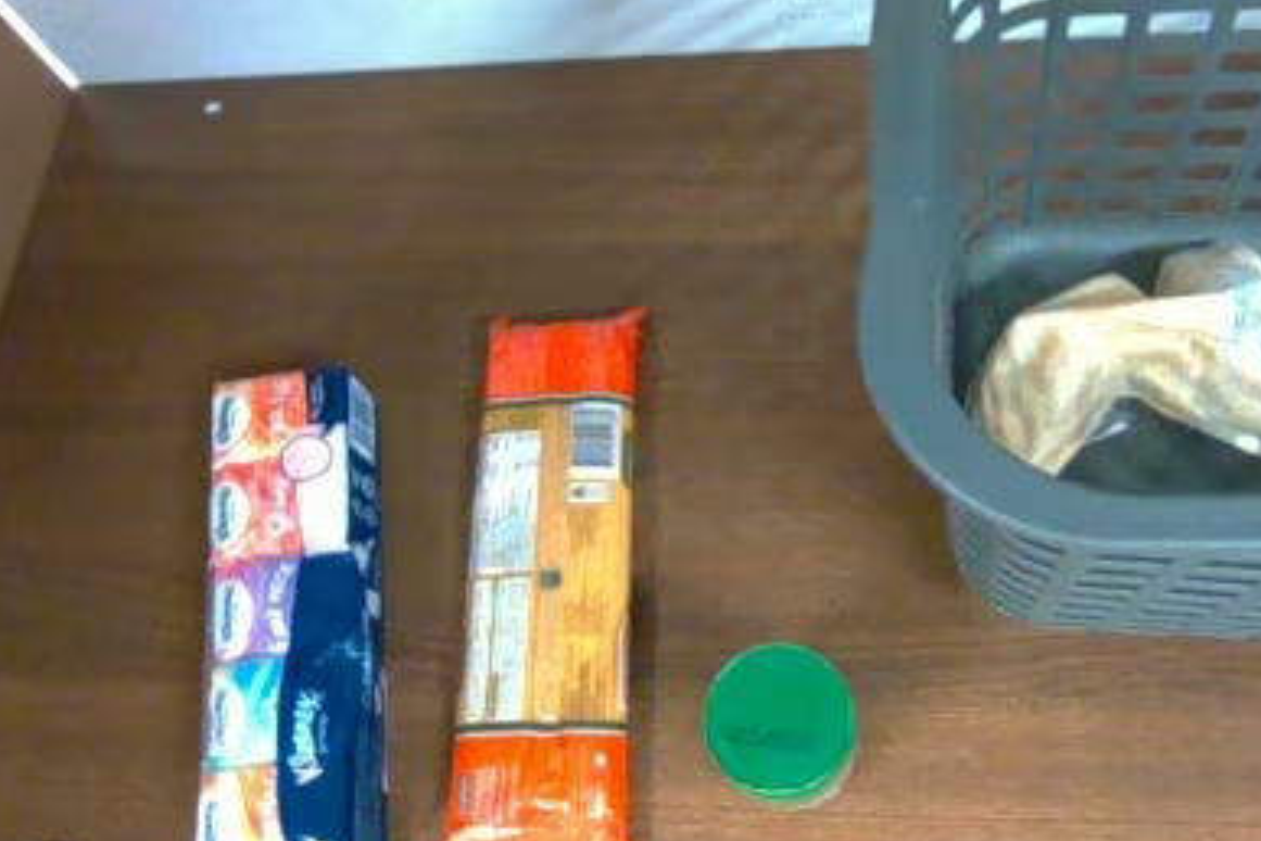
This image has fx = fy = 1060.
[request] A graduated filter darkens the photo progressively toward its bottom edge. Which of the orange packet seen at (545, 594) or the green-lidded jar gets darkened more?
[reply] The green-lidded jar.
[request] If the blue-and-white tissue pack were moved to the other side of the orange packet seen at (545, 594), which way would it travel in the picture, right or left?
[reply] Right.
[request] Which side of the frame should the arm head for if it wants to avoid the blue-and-white tissue pack: left or right?
[reply] Right.
